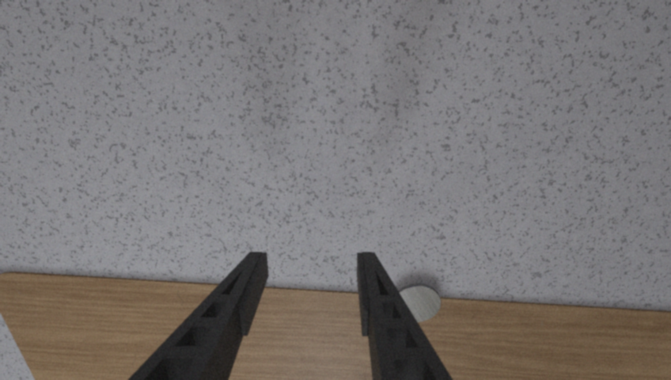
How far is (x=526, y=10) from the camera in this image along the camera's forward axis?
0.344 ft

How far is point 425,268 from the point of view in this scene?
0.15 meters

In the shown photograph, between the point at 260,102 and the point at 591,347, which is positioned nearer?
the point at 260,102

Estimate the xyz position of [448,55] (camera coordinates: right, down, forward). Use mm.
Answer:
(40, -47, 111)

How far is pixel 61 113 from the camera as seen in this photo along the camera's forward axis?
0.12 metres

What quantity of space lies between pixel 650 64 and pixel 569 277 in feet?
0.31

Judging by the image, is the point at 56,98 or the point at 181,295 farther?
the point at 181,295

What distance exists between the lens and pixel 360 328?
0.542ft

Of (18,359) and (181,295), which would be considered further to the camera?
(18,359)

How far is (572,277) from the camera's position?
15.0 cm

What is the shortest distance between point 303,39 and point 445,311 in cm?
13.9

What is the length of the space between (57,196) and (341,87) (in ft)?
0.43

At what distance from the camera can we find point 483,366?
175mm

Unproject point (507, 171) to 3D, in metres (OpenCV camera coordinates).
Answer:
(0.070, -0.008, 0.128)

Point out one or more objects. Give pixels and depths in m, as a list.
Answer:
- coin (421,300): 0.153 m

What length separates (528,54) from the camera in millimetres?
110

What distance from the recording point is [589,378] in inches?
6.97

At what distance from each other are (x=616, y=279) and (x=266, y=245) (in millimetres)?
165
